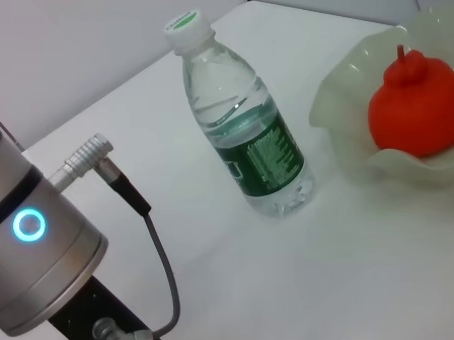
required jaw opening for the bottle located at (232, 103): 5.6 cm.
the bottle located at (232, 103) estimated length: 17.6 cm.
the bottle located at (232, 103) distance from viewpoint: 44.5 cm.
